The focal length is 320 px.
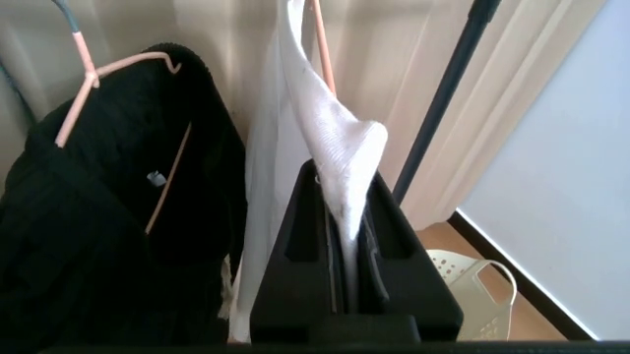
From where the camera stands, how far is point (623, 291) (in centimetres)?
96.8

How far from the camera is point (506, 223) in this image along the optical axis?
1216 millimetres

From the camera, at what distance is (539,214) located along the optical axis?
1.11 metres

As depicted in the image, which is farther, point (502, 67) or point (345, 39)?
point (502, 67)

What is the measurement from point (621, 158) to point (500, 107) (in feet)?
1.17

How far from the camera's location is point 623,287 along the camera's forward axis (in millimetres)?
965

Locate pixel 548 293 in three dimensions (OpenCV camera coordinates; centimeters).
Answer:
(85.7, 42.5, 114.5)

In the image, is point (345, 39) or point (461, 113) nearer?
point (345, 39)

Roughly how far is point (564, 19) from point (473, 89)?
29.1 centimetres

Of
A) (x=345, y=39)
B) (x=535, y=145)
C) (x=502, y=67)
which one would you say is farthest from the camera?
(x=535, y=145)

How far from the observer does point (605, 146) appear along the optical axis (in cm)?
91.0

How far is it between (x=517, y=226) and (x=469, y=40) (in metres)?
1.16

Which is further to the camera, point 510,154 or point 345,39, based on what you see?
point 510,154

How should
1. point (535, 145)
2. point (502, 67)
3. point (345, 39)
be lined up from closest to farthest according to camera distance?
point (345, 39), point (502, 67), point (535, 145)

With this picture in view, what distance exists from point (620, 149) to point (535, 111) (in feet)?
0.80

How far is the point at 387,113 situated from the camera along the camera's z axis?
594 mm

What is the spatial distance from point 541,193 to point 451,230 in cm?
38.3

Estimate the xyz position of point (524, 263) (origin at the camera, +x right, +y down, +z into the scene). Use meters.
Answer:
(0.800, 0.327, 1.196)

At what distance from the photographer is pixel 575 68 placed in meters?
0.92

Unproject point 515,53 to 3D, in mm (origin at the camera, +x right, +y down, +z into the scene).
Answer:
(491, -300, 767)

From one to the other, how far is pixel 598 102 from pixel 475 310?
694 mm

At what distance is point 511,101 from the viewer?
0.94m

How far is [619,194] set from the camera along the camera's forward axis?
0.91m
